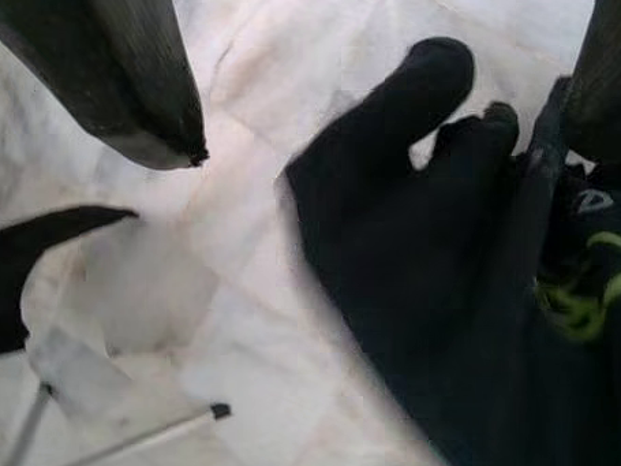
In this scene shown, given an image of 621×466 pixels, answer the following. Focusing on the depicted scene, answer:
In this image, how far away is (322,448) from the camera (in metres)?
0.997

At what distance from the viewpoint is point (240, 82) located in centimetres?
92.2

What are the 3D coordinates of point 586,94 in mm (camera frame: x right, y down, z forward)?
(44, -22, 84)

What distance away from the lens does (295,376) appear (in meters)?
0.989

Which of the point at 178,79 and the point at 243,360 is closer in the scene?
the point at 178,79

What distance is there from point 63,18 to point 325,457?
1033 millimetres

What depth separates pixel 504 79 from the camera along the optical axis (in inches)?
29.59

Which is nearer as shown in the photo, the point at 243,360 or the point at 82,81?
the point at 82,81

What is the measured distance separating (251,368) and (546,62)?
2.357 ft

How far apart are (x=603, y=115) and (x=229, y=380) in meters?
1.032

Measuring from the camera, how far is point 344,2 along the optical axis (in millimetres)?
824

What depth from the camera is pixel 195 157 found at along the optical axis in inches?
4.08

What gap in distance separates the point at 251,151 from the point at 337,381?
0.428 metres

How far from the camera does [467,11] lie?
75.2cm

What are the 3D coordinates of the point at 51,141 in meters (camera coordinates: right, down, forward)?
(-0.523, -0.185, 1.114)

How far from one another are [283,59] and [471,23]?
0.305 meters

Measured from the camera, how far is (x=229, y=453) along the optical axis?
1.085 m

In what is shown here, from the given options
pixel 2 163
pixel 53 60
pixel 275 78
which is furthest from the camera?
pixel 2 163

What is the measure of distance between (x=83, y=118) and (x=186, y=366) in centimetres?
106.8

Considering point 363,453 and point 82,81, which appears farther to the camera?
point 363,453

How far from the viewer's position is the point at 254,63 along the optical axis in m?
0.905

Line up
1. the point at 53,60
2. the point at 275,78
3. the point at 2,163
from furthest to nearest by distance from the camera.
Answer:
the point at 2,163 → the point at 275,78 → the point at 53,60

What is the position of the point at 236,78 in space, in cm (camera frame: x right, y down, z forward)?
(-12.6, -26.3, 92.3)
